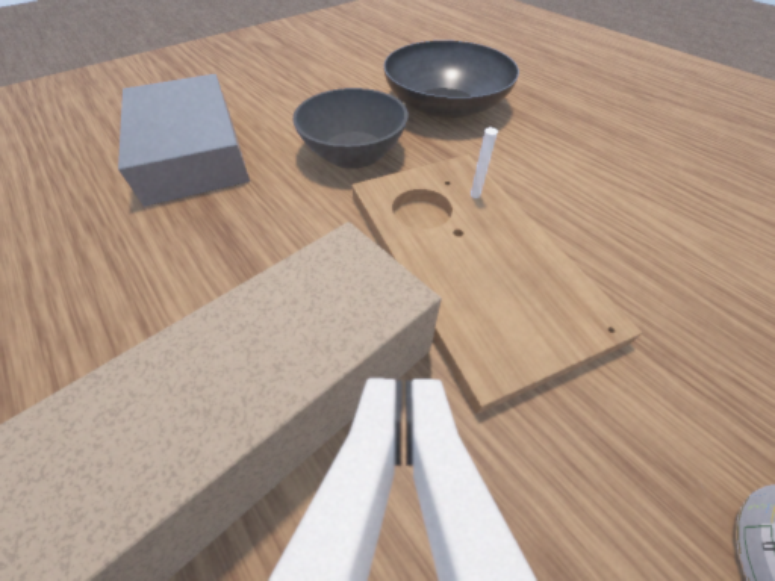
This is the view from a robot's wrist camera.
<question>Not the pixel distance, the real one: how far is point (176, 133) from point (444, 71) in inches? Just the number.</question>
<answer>13.1</answer>
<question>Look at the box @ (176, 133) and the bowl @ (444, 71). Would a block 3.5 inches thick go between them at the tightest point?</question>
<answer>yep</answer>
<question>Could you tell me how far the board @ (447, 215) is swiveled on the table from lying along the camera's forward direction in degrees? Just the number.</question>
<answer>23</answer>
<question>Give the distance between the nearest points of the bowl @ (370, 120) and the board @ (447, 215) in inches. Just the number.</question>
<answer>0.9</answer>
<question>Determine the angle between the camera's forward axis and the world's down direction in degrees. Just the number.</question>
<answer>36</answer>
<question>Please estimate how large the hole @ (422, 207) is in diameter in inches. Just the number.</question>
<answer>2.0</answer>
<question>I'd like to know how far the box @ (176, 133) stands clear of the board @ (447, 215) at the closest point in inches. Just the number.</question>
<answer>4.1</answer>
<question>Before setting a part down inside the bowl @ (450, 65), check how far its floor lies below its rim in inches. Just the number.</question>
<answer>1.6</answer>
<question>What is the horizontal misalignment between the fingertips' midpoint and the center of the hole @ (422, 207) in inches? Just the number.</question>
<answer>7.9</answer>
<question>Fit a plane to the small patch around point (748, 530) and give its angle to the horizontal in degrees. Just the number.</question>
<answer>90</answer>
